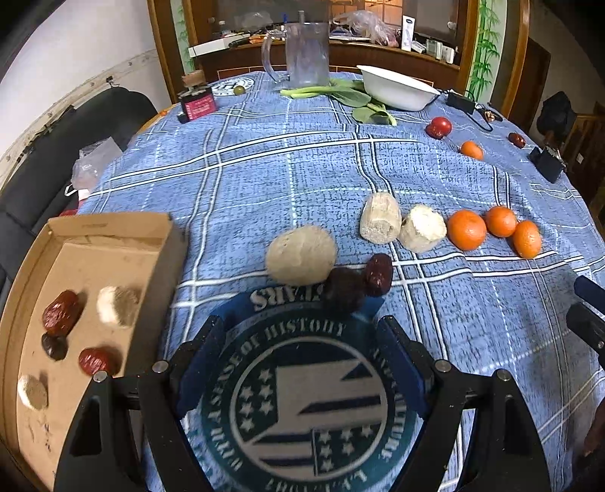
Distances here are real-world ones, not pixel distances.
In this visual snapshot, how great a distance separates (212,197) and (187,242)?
0.053m

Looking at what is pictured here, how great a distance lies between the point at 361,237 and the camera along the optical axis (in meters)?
0.164

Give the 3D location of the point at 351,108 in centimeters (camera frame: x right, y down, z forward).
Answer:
(7.8, -23.2, 30.9)

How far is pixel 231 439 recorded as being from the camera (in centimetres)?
9.1

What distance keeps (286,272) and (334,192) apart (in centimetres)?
9.2

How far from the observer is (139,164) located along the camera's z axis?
0.720ft

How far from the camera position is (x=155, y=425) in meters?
0.042

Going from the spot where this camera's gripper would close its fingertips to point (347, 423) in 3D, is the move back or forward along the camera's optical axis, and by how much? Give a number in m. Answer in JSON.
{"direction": "back", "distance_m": 0.034}

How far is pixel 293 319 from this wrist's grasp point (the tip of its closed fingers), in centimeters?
0.6

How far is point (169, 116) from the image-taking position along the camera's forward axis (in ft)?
1.084

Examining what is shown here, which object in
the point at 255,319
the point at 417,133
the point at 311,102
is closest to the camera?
the point at 255,319

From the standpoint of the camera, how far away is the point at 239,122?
28.0 cm

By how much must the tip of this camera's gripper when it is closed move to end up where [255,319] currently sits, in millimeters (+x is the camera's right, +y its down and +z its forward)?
(-28, 3, 2)

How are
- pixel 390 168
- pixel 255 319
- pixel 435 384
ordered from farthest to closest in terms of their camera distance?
pixel 390 168
pixel 255 319
pixel 435 384

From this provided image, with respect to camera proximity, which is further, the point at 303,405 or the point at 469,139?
the point at 469,139

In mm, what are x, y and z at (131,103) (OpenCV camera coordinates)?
(-845, -751, 732)

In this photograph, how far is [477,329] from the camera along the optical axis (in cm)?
11.7

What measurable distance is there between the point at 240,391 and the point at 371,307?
0.299 ft

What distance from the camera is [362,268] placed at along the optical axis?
15.0 cm

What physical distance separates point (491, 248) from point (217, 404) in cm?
23.4

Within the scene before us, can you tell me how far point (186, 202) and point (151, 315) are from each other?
0.397 feet

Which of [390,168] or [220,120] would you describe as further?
[220,120]

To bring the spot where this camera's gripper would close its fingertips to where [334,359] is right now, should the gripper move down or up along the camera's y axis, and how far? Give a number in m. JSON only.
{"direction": "down", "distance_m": 0.022}

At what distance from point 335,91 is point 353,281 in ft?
1.169

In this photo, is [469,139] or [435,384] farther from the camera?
[469,139]

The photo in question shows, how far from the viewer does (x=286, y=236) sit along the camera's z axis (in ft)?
0.426

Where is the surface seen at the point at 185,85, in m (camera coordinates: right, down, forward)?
(-0.184, -0.267, 0.259)
